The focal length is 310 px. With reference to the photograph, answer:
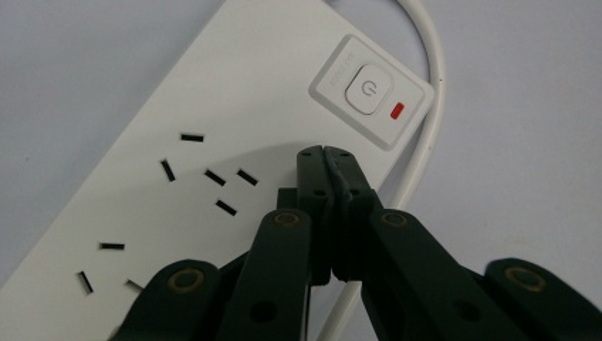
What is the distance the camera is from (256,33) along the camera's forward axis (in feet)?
0.364

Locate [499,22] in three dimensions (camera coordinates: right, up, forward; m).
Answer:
(0.100, 0.075, 0.155)

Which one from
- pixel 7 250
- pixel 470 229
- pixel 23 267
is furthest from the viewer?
pixel 470 229

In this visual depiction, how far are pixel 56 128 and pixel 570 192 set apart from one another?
9.53 inches

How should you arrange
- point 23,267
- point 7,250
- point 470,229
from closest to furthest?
1. point 23,267
2. point 7,250
3. point 470,229

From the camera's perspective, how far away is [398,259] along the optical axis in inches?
2.39

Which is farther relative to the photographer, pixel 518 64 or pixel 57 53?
pixel 518 64

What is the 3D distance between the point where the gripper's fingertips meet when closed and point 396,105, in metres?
0.042

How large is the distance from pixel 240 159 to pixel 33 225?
87 mm

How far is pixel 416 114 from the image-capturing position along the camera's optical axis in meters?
0.119

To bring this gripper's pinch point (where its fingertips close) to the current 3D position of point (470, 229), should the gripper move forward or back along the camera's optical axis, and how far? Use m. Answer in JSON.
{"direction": "forward", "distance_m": 0.036}

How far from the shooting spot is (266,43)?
111 mm

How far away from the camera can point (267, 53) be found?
0.365ft

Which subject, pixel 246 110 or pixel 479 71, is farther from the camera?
pixel 479 71

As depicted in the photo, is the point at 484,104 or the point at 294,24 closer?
the point at 294,24

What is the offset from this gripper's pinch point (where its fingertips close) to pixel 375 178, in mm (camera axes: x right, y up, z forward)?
(18, 5, 3)

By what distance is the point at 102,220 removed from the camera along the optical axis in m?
0.100

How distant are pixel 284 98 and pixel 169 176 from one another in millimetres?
48

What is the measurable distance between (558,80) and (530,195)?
6.3 cm

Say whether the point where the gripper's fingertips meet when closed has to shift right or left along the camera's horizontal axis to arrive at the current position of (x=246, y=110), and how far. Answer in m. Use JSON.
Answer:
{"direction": "left", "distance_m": 0.029}

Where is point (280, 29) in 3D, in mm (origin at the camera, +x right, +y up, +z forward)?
(-8, 52, 112)

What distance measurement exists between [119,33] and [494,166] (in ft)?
0.595

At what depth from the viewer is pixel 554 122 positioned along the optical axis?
15.9 cm

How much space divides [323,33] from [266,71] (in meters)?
0.026

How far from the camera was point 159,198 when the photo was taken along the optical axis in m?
0.104

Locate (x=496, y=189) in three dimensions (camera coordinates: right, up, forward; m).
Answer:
(0.097, -0.009, 0.152)

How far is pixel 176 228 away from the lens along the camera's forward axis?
0.341 ft
